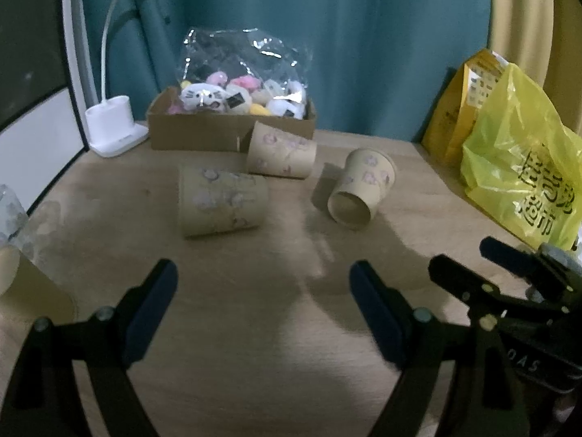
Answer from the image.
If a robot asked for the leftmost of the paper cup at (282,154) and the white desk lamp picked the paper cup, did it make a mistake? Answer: yes
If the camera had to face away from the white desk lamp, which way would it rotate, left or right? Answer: right
